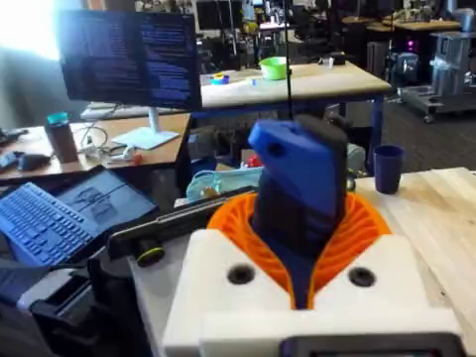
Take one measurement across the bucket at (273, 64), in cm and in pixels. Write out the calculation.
Physical span: about 15.9 cm
Opposite edges: (261, 68), (286, 68)
Span in the image = 286 - 261 = 25 px
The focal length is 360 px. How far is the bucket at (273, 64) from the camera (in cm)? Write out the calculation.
Distance = focal length * physical span / span in the image = 360 * 15.9 / 25 = 229.0 cm
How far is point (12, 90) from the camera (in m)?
2.41
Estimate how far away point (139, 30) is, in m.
1.31
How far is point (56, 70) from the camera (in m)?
2.49
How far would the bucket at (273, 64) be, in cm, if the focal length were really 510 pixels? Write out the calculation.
Distance = focal length * physical span / span in the image = 510 * 15.9 / 25 = 324.4 cm
